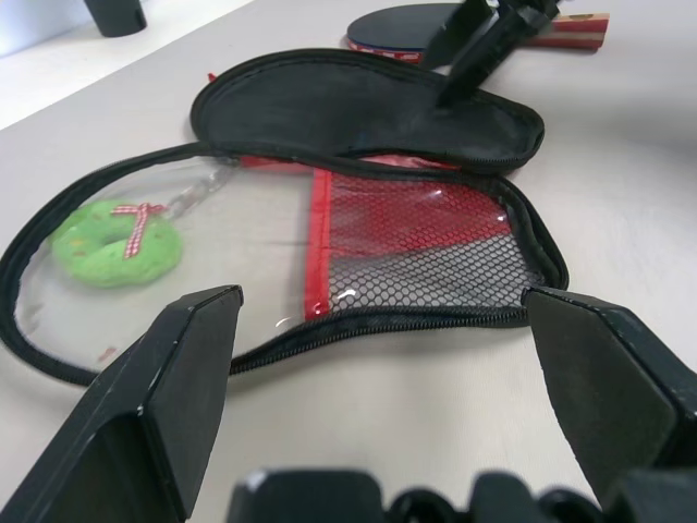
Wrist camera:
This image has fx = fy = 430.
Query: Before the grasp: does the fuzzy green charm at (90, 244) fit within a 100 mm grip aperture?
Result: yep
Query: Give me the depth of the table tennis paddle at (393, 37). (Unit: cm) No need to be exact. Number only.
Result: 40
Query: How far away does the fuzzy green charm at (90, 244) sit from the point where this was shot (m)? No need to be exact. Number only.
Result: 0.22
